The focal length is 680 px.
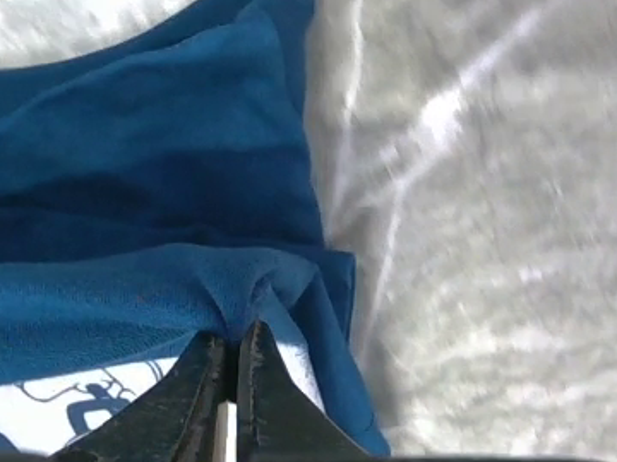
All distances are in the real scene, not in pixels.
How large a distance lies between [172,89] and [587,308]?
0.501 feet

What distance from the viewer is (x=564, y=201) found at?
213 mm

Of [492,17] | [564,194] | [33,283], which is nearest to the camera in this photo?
[33,283]

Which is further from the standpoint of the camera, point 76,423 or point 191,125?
point 76,423

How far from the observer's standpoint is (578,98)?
198 millimetres

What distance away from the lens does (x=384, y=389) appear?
256mm

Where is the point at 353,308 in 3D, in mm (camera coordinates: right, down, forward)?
(16, 28, 241)

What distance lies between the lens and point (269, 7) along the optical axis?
0.188 m

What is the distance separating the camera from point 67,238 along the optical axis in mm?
221

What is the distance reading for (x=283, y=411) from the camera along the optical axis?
0.093 meters

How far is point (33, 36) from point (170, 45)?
0.153 ft

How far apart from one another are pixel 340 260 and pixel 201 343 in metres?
0.102

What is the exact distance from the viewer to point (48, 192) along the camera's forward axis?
21.9cm

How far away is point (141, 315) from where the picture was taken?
14.2 centimetres

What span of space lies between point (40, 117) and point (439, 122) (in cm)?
12.4

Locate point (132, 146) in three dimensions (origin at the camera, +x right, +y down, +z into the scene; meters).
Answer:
(-0.056, -0.027, 0.210)

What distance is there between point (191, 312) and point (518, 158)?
0.120 m

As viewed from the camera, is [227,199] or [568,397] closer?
[227,199]

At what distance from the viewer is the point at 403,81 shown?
202 millimetres

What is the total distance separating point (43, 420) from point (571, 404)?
19.2 cm

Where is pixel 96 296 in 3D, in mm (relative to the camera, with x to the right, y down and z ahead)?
(-46, 14, 143)

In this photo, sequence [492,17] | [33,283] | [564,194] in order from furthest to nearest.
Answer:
[564,194], [492,17], [33,283]

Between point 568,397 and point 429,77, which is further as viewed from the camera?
point 568,397
